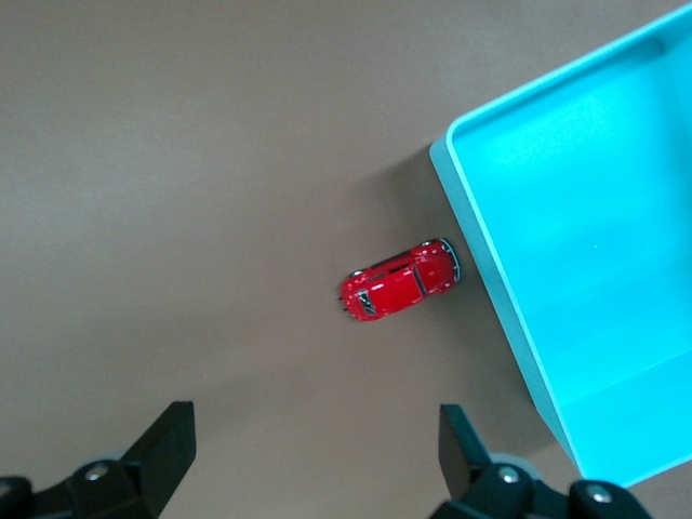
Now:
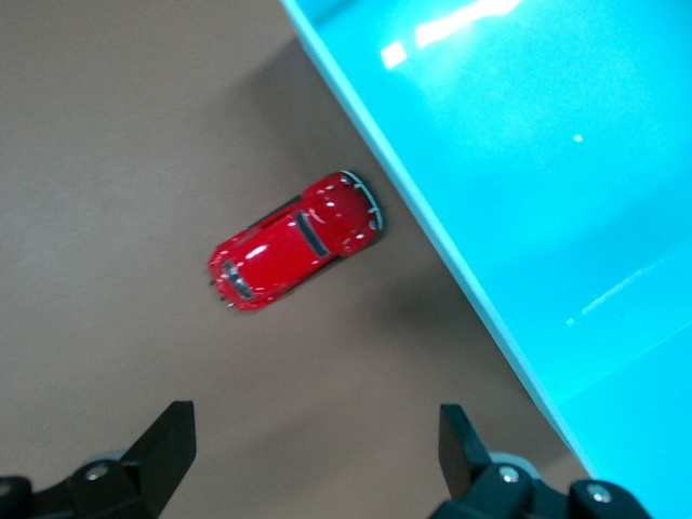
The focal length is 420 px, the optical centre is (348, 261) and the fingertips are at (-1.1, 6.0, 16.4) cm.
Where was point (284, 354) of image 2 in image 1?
[379, 351]
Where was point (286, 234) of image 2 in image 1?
[403, 278]
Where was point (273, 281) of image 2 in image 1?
[388, 306]
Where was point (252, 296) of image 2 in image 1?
[371, 313]
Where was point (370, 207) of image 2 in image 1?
[454, 265]
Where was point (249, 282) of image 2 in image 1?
[371, 304]
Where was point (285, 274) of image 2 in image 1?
[398, 303]
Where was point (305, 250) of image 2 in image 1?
[413, 290]
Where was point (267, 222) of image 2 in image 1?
[390, 268]
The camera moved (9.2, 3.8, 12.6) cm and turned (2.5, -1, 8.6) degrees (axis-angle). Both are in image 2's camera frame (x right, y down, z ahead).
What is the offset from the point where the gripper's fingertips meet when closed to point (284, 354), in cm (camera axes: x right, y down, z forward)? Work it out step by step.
Same point in image 1: (379, 351)
Lens distortion: small
Without the rotation = (379, 351) rotated by (-2.5, 1, -8.6) degrees = (401, 364)
Disparity in x = 401 - 284 = 117 px
Pixels from centre = 401 - 348 = 53 px
Depth = (focal length * move right - pixels from centre * move ahead) / disparity = (420 * 9.2 - 53 * 12.6) / 117 = (3864 - 667.8) / 117 = 3196.2 / 117 = 27.3 cm
Right of the camera = (x - centre x) * depth / focal length = (284 - 348) * 27.3 / 420 = -4.2 cm
Down from the camera = (y - centre y) * depth / focal length = (354 - 261) * 27.3 / 420 = 6.0 cm
Offset = (right, down, depth) - fingertips = (-4.2, 6.0, 27.3) - (-1.1, 6.0, 16.4) = (-3.1, 0.0, 10.9) cm
Is that point where the fingertips would close? no
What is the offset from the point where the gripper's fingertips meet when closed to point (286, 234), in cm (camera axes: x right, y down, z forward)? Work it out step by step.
Same point in image 1: (403, 278)
Lens distortion: small
Without the rotation = (403, 278) rotated by (-2.5, 1, -8.6) degrees = (414, 287)
Disparity in x = 414 - 286 = 128 px
Pixels from centre = 414 - 348 = 66 px
Depth = (focal length * move right - pixels from centre * move ahead) / disparity = (420 * 9.2 - 66 * 12.6) / 128 = (3864 - 831.6) / 128 = 3032.4 / 128 = 23.7 cm
Right of the camera = (x - centre x) * depth / focal length = (286 - 348) * 23.7 / 420 = -3.5 cm
Down from the camera = (y - centre y) * depth / focal length = (234 - 261) * 23.7 / 420 = -1.5 cm
Offset = (right, down, depth) - fingertips = (-3.5, -1.5, 23.7) - (-1.1, 6.0, 16.4) = (-2.4, -7.5, 7.3) cm
Is that point where the fingertips would close? no
